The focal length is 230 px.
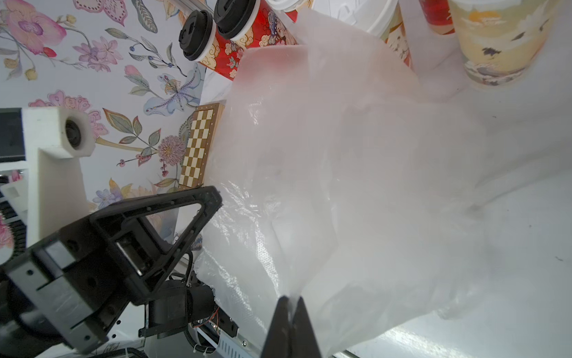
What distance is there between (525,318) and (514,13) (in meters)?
0.26

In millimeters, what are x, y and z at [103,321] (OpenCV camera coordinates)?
(-103, 75, 131)

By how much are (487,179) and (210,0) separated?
88.0 cm

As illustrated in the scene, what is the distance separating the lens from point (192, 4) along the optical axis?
30.02 inches

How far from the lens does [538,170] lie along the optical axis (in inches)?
9.31

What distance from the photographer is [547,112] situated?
0.787 ft

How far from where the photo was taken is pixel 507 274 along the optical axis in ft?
0.78

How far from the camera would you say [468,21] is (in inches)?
7.21

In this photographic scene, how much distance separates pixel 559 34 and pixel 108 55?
2.874 feet

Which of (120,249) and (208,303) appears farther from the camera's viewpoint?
(208,303)

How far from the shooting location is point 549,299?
0.22 m

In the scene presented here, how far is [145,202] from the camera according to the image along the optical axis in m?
0.15

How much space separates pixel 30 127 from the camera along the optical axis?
0.14 meters

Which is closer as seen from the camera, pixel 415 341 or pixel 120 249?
pixel 120 249

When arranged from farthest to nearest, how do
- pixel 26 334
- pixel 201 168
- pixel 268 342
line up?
pixel 201 168 > pixel 26 334 > pixel 268 342

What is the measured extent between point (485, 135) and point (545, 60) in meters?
0.09

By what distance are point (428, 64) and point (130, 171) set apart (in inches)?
29.85

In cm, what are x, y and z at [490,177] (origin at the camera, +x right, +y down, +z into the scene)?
(23.5, -0.1, 26.0)

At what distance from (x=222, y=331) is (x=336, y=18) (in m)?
0.56

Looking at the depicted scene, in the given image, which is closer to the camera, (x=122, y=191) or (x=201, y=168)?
(x=201, y=168)

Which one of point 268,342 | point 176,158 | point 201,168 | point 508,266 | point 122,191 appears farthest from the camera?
point 176,158

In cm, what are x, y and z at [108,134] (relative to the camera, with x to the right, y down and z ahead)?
(-48.3, -11.2, 63.5)

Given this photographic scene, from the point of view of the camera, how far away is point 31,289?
0.11 m
